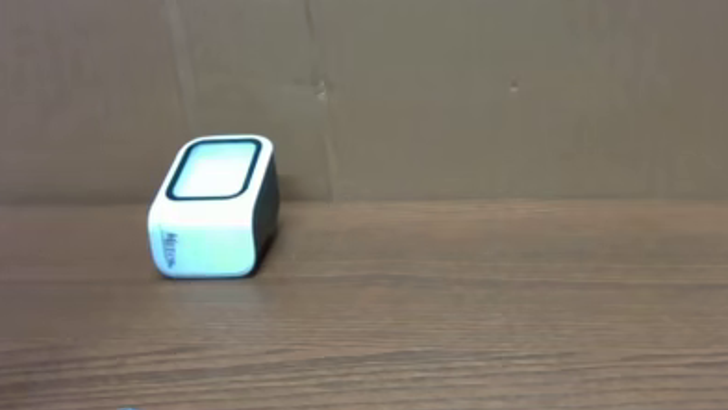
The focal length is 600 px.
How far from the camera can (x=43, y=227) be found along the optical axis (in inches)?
26.72

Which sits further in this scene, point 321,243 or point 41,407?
point 321,243

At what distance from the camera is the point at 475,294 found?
0.468m

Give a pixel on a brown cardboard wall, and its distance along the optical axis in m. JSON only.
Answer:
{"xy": [591, 41], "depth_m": 0.558}

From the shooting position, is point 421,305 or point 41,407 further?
point 421,305

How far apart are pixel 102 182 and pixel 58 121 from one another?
7.8 cm

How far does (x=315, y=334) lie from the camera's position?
1.448 ft

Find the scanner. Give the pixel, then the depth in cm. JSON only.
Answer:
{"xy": [215, 208], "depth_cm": 51.7}

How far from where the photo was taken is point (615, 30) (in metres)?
0.549

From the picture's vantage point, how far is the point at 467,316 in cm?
44.2

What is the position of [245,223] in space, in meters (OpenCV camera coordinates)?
(-0.095, 0.016, 0.511)

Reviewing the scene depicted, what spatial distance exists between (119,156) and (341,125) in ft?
0.844

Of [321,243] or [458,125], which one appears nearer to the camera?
[321,243]

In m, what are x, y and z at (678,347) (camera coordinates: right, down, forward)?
(0.213, 0.097, 0.380)

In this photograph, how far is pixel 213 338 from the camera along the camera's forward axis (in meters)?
0.451

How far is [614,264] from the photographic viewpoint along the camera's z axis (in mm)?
488

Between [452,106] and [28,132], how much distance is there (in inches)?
18.59

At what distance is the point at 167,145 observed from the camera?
68.8cm

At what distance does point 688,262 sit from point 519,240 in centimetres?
14.6
